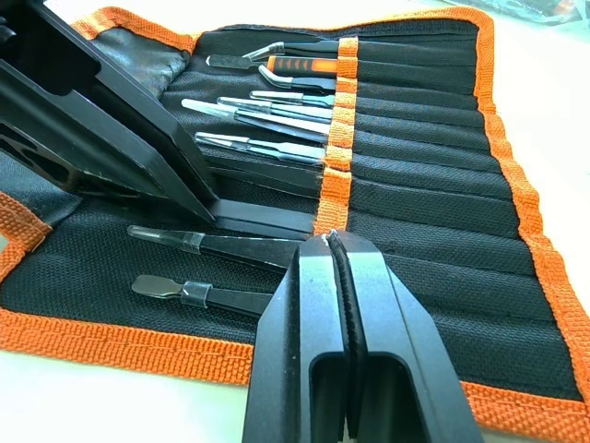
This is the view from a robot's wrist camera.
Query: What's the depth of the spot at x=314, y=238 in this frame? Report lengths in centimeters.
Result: 10
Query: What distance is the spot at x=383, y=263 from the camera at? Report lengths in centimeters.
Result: 7
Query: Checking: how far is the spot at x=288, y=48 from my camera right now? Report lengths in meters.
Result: 0.19
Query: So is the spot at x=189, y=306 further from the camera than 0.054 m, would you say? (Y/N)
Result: Y
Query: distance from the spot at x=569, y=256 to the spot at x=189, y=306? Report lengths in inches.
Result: 5
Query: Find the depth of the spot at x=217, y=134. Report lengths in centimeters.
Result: 15
